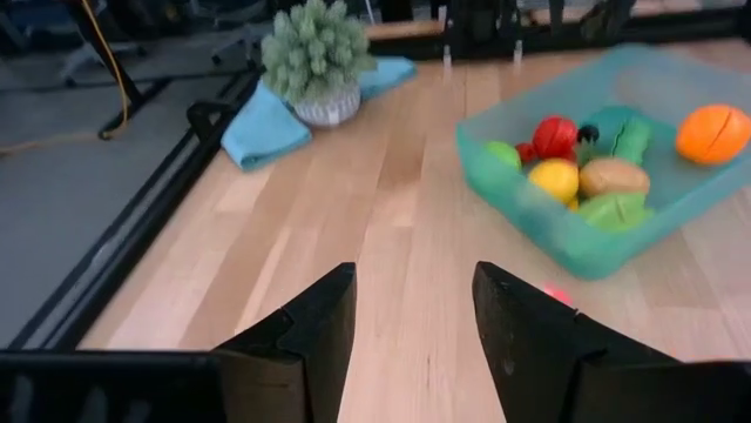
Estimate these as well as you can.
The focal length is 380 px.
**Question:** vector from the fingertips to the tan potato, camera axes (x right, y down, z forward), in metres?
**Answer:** 0.193, -0.054, 0.225

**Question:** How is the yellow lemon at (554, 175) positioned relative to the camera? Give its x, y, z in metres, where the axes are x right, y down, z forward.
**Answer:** 0.157, -0.036, 0.338

